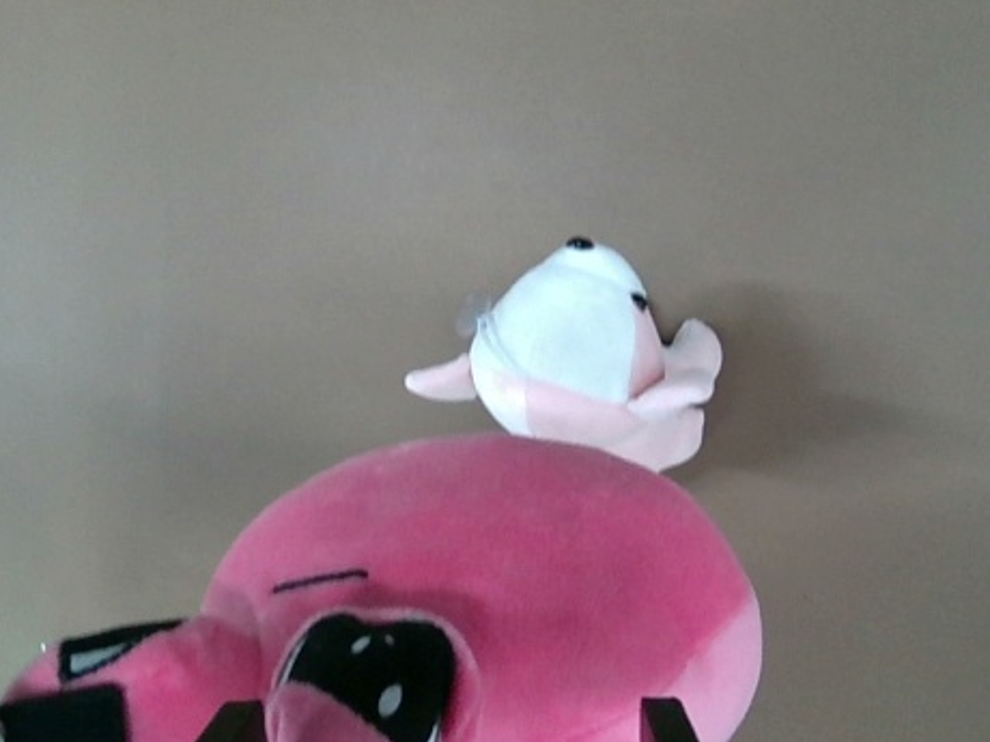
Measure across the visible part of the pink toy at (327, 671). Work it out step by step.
True size ≈ 19.7 cm
Edge pixels: (26, 671), (756, 671)
Size in the image = 756 - 26 = 730 px
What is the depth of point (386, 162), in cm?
64.2
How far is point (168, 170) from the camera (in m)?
0.758
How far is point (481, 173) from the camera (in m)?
0.604
